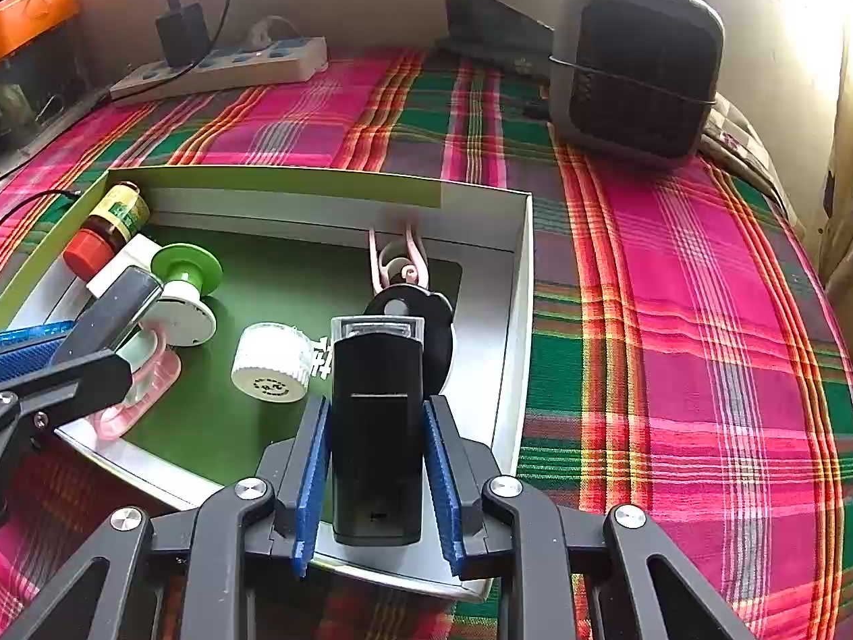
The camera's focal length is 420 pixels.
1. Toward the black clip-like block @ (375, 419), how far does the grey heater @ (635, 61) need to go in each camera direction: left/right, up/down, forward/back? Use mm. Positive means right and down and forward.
-162, 181, -80
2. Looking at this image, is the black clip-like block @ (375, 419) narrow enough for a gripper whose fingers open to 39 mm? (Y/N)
Y
